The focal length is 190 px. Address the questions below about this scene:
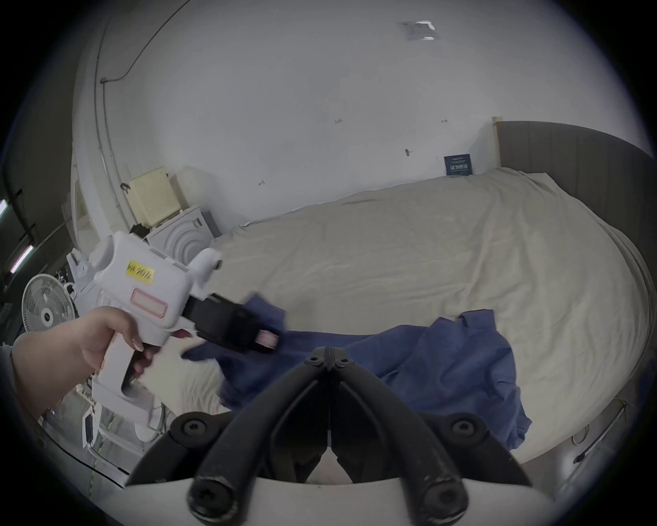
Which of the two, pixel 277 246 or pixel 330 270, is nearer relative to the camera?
pixel 330 270

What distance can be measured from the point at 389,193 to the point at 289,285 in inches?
26.34

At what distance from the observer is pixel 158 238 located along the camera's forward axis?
0.966 metres

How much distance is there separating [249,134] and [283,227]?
781 mm

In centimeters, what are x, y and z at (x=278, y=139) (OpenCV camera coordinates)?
(-32.4, -79.7, 106.0)

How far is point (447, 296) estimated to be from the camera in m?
0.300

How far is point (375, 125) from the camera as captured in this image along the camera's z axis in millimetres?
908

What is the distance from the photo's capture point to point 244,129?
1.049 m

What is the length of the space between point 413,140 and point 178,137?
6.076ft

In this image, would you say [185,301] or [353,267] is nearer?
[185,301]

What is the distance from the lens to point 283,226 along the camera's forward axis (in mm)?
946

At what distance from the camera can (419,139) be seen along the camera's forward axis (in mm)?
893

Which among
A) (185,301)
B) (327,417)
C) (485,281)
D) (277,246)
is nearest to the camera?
(327,417)

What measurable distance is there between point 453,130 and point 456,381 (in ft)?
4.106

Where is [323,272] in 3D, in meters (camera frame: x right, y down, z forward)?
(-0.012, 0.023, 0.485)

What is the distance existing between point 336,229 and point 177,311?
0.598 m

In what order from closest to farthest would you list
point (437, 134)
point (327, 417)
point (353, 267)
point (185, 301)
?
point (327, 417)
point (185, 301)
point (353, 267)
point (437, 134)

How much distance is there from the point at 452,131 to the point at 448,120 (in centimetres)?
7.2

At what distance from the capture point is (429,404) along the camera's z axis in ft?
0.495

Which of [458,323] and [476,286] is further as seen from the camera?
[476,286]

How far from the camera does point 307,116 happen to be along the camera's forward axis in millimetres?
951

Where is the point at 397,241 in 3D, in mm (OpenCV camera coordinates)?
(183, -57, 495)

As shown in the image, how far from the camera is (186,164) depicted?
126.4 cm
